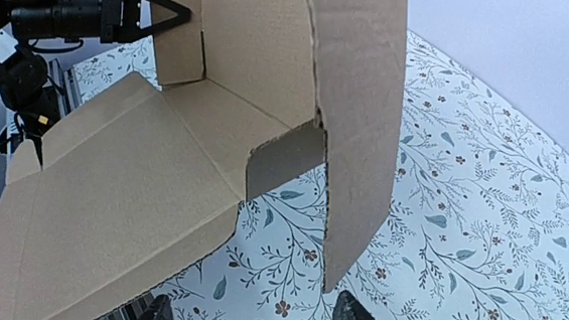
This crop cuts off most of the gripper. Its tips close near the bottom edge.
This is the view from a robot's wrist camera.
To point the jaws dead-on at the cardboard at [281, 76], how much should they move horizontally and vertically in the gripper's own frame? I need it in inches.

Right 1.0 inches, up 0.7 inches

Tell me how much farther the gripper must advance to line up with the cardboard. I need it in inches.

About 7.6 inches

